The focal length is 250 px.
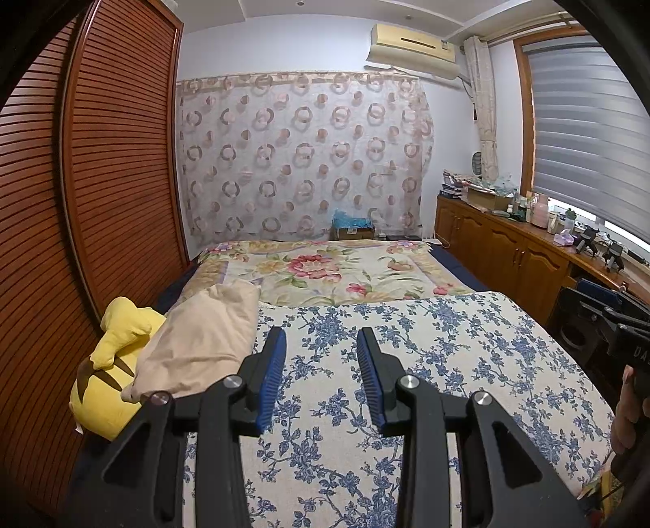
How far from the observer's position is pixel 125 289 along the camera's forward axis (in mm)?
690

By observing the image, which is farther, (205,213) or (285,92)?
(205,213)

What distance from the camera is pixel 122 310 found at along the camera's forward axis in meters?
0.457

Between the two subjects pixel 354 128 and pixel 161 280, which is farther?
pixel 354 128

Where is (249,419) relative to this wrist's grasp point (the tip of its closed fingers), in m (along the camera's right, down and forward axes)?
(-0.022, 0.011, -0.066)

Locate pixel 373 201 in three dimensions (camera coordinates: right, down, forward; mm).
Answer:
(450, -605, 2134)

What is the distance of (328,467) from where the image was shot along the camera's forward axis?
0.195 metres

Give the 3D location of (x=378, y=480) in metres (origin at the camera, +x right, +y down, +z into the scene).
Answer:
(0.055, 0.208, 0.177)

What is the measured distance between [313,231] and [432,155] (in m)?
1.350

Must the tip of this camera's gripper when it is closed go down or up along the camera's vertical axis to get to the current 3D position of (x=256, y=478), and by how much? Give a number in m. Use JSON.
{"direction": "down", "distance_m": 0.173}

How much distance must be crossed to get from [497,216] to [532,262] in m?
0.489

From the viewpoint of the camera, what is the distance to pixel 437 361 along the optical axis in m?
0.325

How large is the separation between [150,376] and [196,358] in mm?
71

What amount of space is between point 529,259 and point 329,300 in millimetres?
1239

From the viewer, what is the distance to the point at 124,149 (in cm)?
61.9

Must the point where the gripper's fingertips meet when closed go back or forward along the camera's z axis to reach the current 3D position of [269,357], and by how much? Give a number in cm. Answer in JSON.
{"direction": "back", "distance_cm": 3.7}

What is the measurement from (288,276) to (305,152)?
126.0 centimetres

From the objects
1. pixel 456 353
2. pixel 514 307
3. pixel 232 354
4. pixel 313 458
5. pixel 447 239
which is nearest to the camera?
pixel 313 458

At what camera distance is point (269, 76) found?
1.583 metres

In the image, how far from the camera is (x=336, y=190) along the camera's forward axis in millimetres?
2081

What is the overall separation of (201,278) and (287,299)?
16.23 inches

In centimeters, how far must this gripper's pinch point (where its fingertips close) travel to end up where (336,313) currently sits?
31.7

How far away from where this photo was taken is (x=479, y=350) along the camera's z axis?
0.327m

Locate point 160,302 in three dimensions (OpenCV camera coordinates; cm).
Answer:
(-63.8, 12.9, 83.0)

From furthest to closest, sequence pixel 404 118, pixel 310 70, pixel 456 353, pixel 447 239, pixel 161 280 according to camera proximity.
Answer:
pixel 447 239 → pixel 404 118 → pixel 310 70 → pixel 161 280 → pixel 456 353

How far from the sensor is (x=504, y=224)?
4.392 ft

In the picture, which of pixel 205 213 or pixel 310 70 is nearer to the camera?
pixel 310 70
